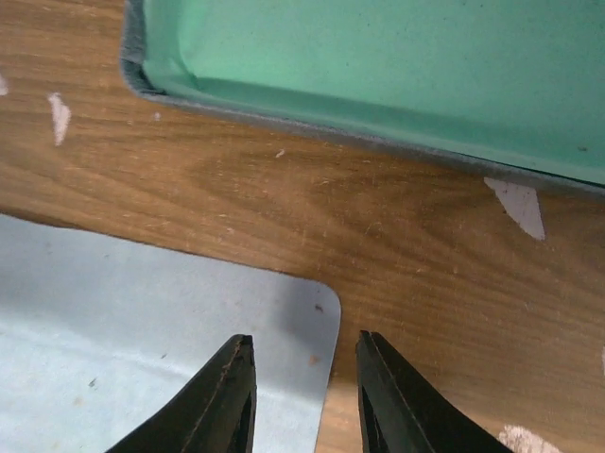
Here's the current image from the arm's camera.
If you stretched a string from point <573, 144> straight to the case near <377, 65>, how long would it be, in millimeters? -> 53
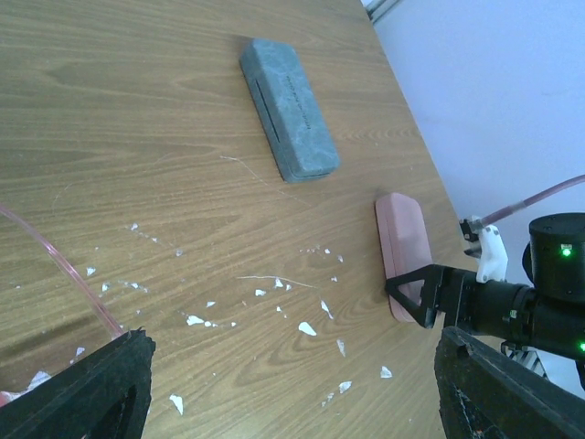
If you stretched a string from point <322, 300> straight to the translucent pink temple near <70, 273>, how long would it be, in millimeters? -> 229
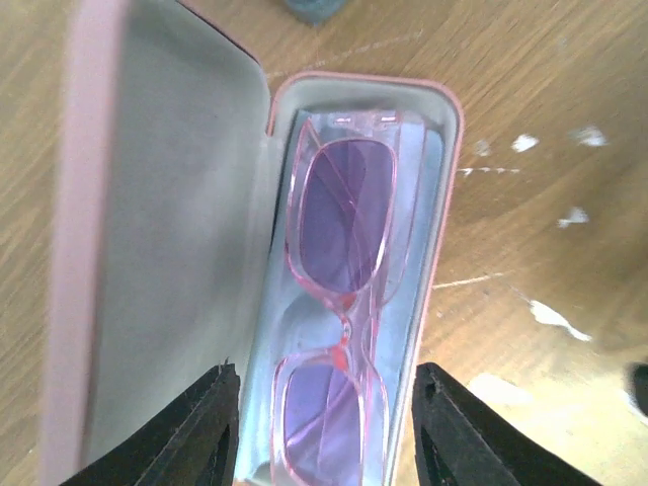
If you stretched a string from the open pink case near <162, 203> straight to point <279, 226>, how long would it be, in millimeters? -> 48
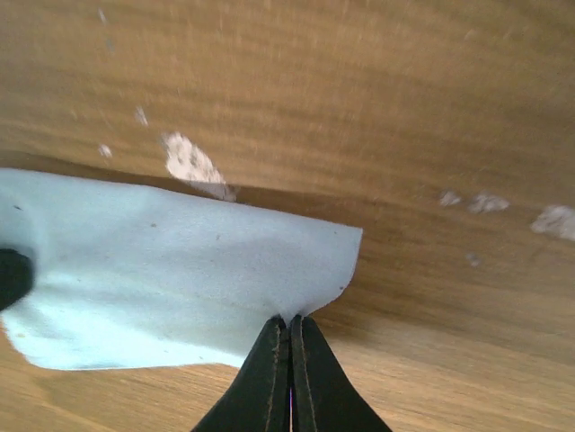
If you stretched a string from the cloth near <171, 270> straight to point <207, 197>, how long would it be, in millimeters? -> 25
